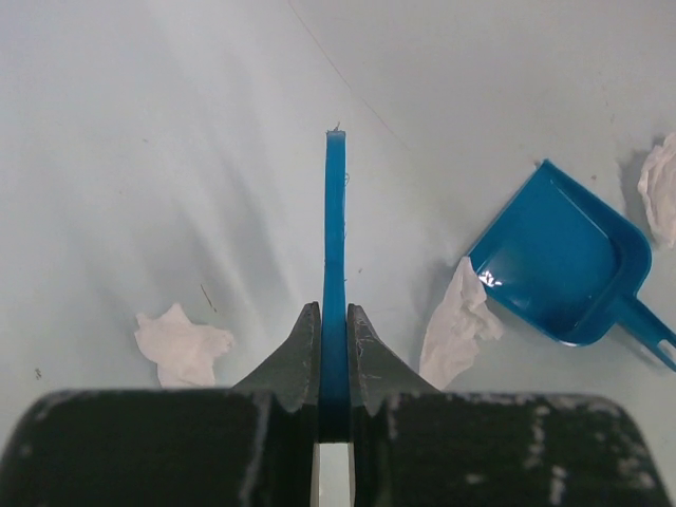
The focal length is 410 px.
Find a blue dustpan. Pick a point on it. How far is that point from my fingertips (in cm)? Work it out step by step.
Where the fingertips would meet: at (336, 306), depth ≈ 14.9 cm
Blue dustpan: at (560, 259), depth ≈ 33.7 cm
Forward = object depth - fingertip depth = 33.7 - 14.9 = 18.8 cm
Right of the fingertips ≈ 18.2 cm
Down from the fingertips ≈ -1.6 cm
Distance = sqrt(forward^2 + right^2 + down^2) = sqrt(18.8^2 + 18.2^2 + (-1.6)^2) = 26.2 cm
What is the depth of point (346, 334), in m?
0.110
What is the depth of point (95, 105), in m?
0.347
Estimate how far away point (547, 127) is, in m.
0.357
